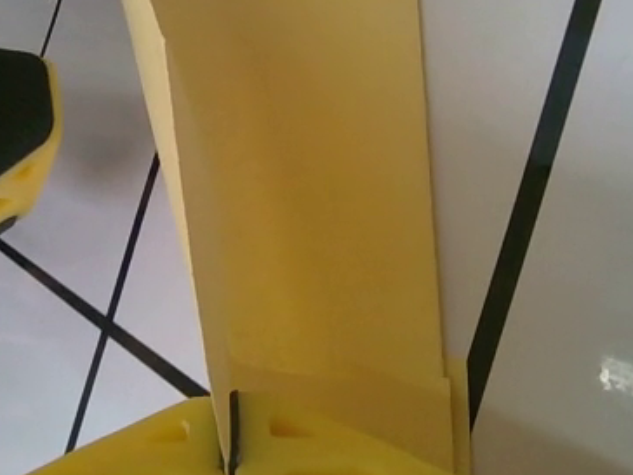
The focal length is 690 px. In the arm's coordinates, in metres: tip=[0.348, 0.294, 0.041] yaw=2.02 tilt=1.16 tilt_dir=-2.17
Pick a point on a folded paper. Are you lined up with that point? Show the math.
Folded paper: at (322, 157)
Going straight down, the gripper lands at: (367, 446)
Gap right in the picture ≈ -0.001 m
Gap up in the picture ≈ 0.051 m
Picture right, in the arm's axes = (cos(yaw), sin(yaw)) = (cos(2.02), sin(2.02)) = (-0.434, 0.901)
Picture up, in the arm's axes = (-sin(yaw), cos(yaw)) = (-0.901, -0.434)
Move = gap right * picture right + gap up * picture up = -0.001 * (-0.434, 0.901) + 0.051 * (-0.901, -0.434) = (-0.046, -0.023) m
Target = tip + move = (0.348, 0.294) + (-0.046, -0.023) = (0.302, 0.271) m
Distance to move = sqrt((-0.046)^2 + (-0.023)^2) = 0.051 m
Lined up (within 0.02 m)? 0.051 >= 0.02, so no
